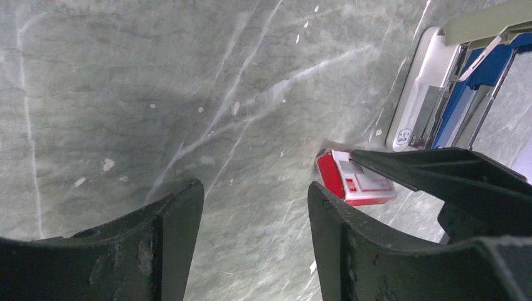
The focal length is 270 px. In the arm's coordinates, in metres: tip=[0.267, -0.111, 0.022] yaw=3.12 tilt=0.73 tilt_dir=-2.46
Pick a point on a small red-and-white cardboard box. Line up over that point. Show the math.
Small red-and-white cardboard box: pixel (361, 187)
Going straight down, the gripper lands at: (237, 169)
Gap right in the image: about 0.081 m
Gap up in the image: about -0.024 m
Image right, in the arm's axes = (cos(yaw), sin(yaw)) = (cos(3.12), sin(3.12)) = (-1.000, 0.022)
Image up, in the arm's axes = (-sin(yaw), cos(yaw)) = (-0.022, -1.000)
Move = gap right * image right + gap up * image up = 0.081 * (-1.000, 0.022) + (-0.024) * (-0.022, -1.000) = (-0.080, 0.026) m
New position = tip + move = (0.267, -0.111) + (-0.080, 0.026) = (0.187, -0.085) m
Distance to move = sqrt((-0.080)^2 + 0.026^2) = 0.084 m
Lined up already (within 0.02 m)? 0.084 >= 0.02, so no
